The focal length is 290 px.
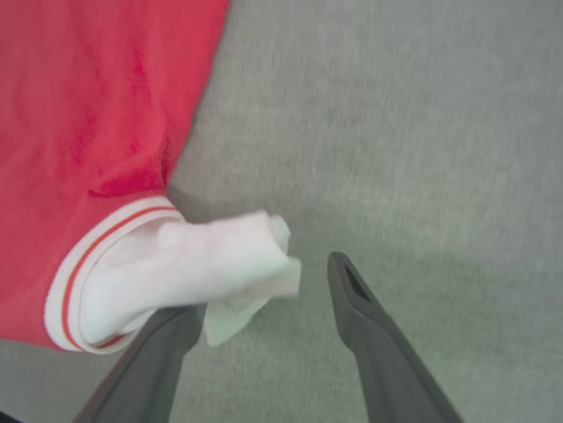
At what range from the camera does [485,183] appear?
13.1 centimetres

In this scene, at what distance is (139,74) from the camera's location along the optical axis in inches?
5.44

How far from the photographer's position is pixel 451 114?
13.4 cm

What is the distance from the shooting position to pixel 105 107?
140 mm

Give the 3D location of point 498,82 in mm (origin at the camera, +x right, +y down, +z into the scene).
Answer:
(98, -58, 135)

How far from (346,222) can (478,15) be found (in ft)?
0.381

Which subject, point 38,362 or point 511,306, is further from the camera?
point 38,362

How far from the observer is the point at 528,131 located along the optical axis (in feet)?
0.433

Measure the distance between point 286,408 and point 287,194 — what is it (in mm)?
100

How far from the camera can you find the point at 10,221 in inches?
5.60

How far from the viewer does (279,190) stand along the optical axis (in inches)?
5.41

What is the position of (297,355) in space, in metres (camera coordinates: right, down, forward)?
(0.007, 0.066, 0.136)

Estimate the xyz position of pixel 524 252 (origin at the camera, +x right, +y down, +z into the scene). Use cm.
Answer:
(10.3, 1.7, 12.9)

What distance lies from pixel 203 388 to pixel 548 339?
15.5cm

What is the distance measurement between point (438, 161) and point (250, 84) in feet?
0.308

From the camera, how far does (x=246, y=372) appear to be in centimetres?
13.8

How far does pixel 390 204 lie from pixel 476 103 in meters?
0.059

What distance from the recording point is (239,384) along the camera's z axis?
13.9cm

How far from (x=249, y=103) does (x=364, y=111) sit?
2.13 inches
